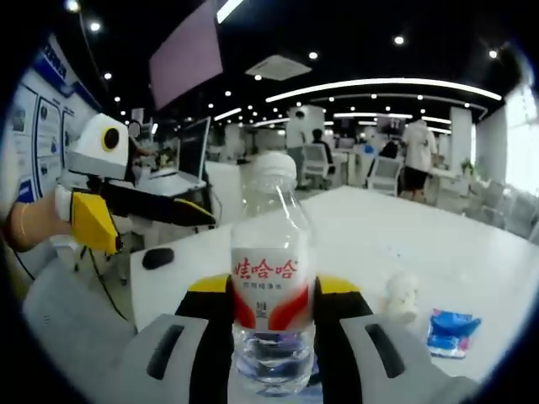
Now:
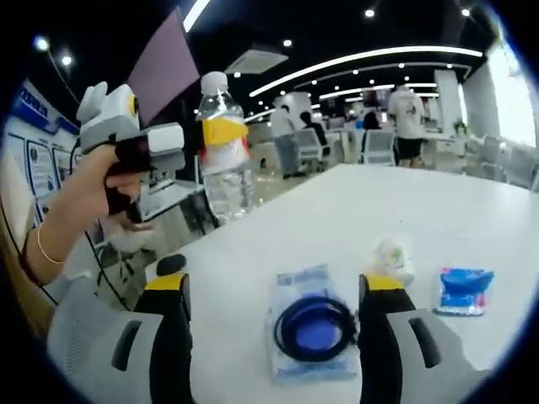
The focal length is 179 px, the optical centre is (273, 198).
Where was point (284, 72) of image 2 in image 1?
[304, 84]
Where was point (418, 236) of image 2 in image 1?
[413, 271]
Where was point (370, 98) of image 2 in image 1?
[383, 124]
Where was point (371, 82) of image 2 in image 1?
[387, 108]
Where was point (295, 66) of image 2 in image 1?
[316, 79]
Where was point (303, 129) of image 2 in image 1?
[312, 143]
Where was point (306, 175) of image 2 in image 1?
[308, 190]
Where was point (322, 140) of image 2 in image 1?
[329, 158]
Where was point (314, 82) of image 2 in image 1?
[331, 99]
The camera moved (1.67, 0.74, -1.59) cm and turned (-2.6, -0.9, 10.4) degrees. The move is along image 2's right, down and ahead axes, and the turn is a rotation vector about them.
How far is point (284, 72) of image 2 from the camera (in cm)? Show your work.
In image 1: (304, 84)
Lens distortion: too large to triangulate
Depth by eye: about 373.0 cm
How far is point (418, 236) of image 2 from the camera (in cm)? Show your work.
In image 1: (413, 271)
Lens distortion: too large to triangulate
Depth by eye: about 32.2 cm
